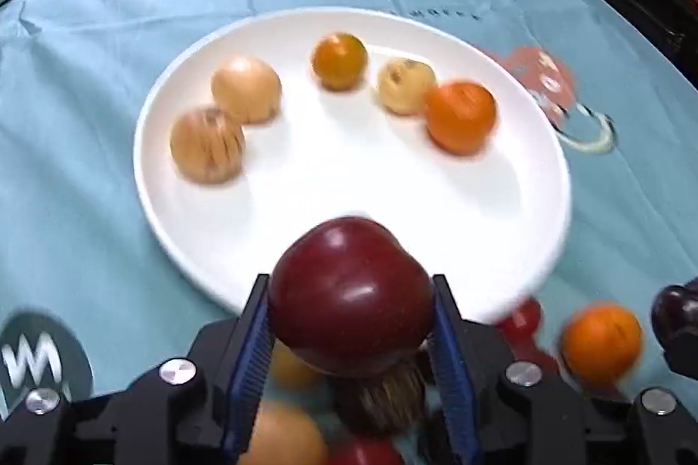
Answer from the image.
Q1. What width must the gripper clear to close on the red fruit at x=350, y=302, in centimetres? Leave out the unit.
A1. 3.5

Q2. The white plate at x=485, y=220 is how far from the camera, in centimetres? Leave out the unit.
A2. 26.7

